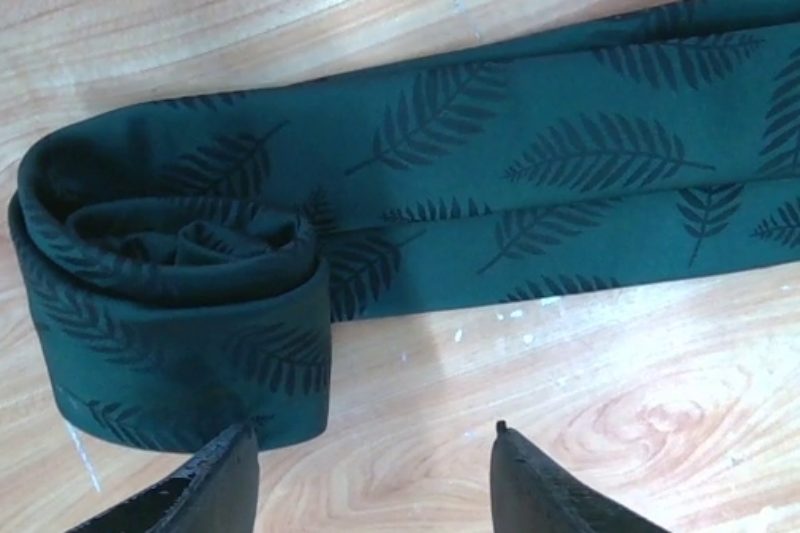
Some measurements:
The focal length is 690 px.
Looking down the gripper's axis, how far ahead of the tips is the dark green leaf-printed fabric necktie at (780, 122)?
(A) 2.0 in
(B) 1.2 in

A

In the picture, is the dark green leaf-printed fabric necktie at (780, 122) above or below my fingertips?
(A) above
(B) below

A

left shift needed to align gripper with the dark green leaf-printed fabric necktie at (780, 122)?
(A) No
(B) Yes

A

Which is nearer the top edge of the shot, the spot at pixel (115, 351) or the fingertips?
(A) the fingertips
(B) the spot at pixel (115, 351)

B

